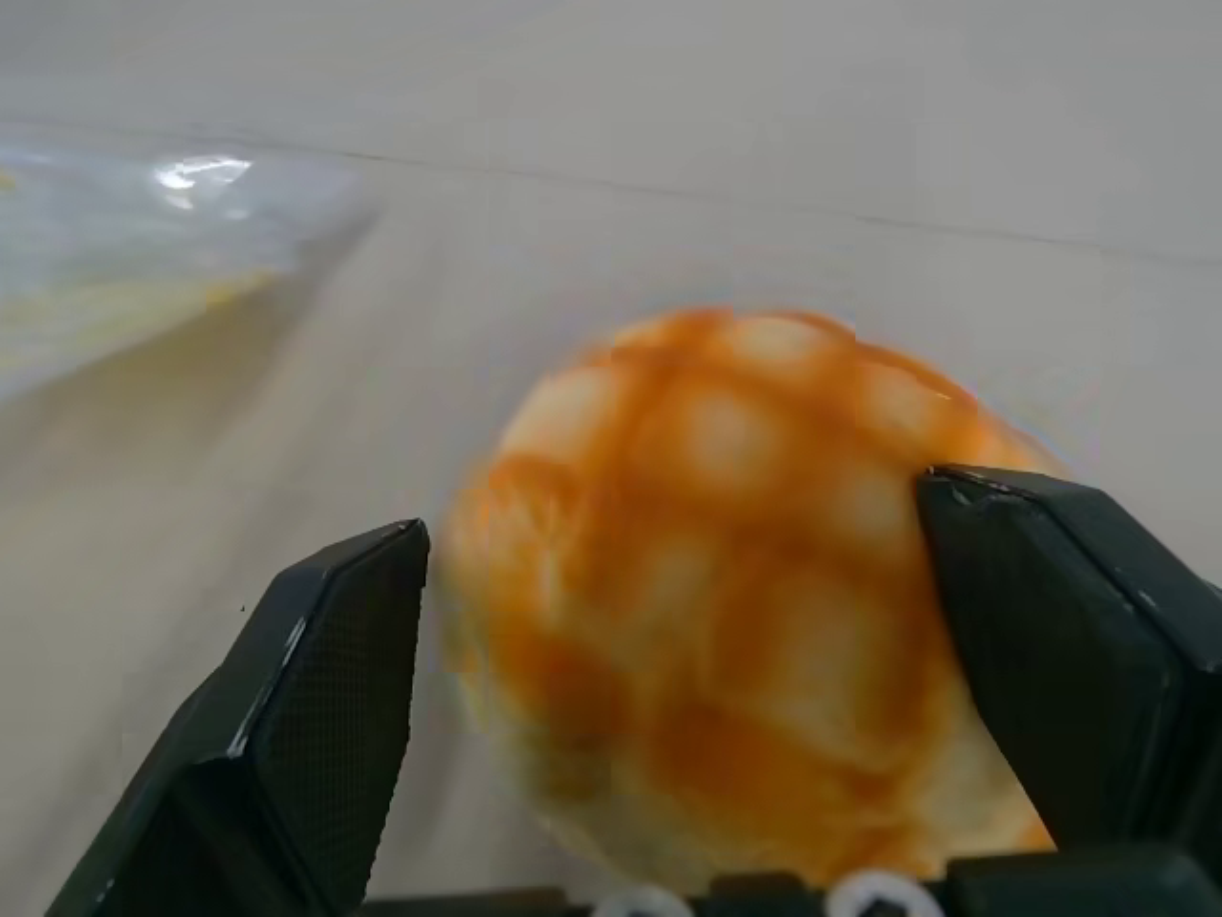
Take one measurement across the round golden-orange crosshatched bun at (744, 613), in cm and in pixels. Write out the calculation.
Real span ≈ 5.8 cm
Endpoints: (449, 613), (940, 613)
Apparent span = 940 − 449 = 491 px
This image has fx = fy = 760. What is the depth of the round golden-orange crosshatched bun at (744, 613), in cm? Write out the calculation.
Depth = focal length × real span / apparent span = 760 × 5.8 / 491 = 9.0 cm
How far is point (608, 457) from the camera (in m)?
0.088
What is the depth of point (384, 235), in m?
0.166
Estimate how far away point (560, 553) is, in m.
0.085
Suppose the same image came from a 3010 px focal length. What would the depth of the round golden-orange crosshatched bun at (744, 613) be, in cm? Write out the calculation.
Depth = focal length × real span / apparent span = 3010 × 5.8 / 491 = 35.6 cm
